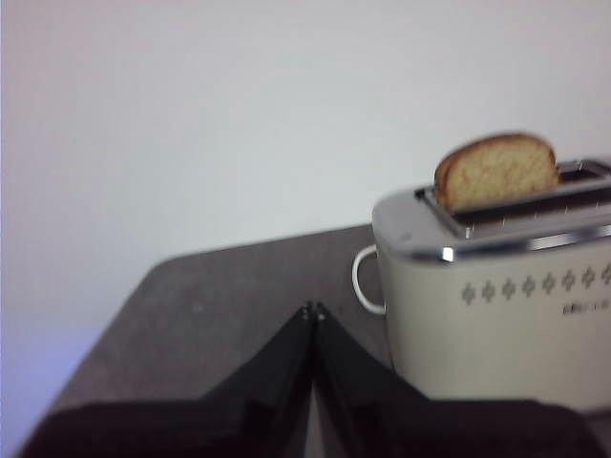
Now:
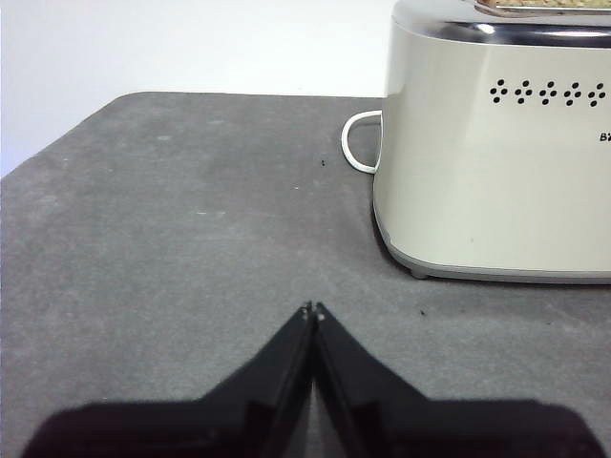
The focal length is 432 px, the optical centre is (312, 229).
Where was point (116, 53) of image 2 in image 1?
[146, 230]
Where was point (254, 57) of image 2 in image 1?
[264, 211]
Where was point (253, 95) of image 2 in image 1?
[268, 242]
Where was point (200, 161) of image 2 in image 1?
[232, 329]
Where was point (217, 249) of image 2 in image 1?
hidden
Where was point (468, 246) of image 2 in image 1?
hidden
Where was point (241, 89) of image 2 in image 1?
[256, 238]
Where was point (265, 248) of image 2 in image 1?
hidden
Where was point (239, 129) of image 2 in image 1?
[261, 284]
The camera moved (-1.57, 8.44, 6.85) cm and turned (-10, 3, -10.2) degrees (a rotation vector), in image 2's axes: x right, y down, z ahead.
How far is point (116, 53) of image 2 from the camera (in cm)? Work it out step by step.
Same point in image 1: (146, 230)
Lens distortion: small
Without the rotation = (146, 230) rotated by (10, -3, 10.2) degrees = (125, 120)
Parallax in y = 120 - 53 = 67 px
Pixels from centre = 120 - 229 = -109 px
Depth = (focal length × move down - pixels from centre × move ahead) / parallax = (432 × 8.44 - (-109) × 6.85) / 67 = (3646.08 - (-746.65)) / 67 = 4392.73 / 67 = 65.6 cm
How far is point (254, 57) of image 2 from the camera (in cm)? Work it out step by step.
Same point in image 1: (264, 211)
Lens distortion: small
Without the rotation = (264, 211) rotated by (10, -3, 10.2) degrees = (250, 123)
Parallax in y = 123 - 57 = 66 px
Pixels from centre = 123 - 229 = -106 px
Depth = (focal length × move down - pixels from centre × move ahead) / parallax = (432 × 8.44 - (-106) × 6.85) / 66 = (3646.08 - (-726.1)) / 66 = 4372.18 / 66 = 66.2 cm
